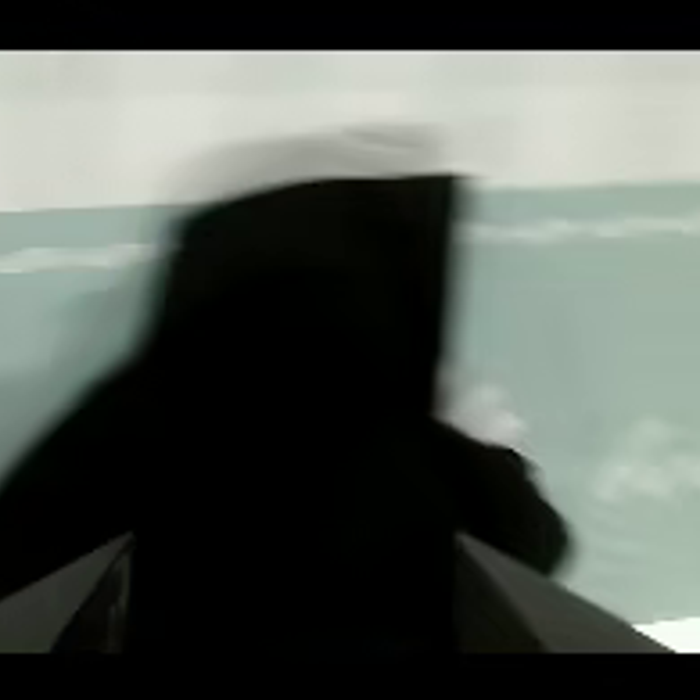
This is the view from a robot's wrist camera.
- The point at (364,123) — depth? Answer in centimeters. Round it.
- 34 cm
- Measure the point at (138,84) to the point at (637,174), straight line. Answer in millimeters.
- 217 mm
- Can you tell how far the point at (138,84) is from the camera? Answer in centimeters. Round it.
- 32 cm
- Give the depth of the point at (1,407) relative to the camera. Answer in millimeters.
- 328 mm
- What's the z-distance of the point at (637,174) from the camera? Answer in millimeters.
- 377 mm
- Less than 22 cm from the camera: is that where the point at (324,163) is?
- nope
